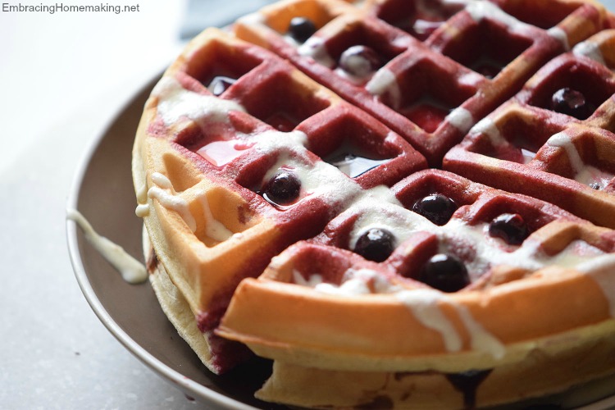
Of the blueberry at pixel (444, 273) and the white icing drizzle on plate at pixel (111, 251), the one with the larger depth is the white icing drizzle on plate.
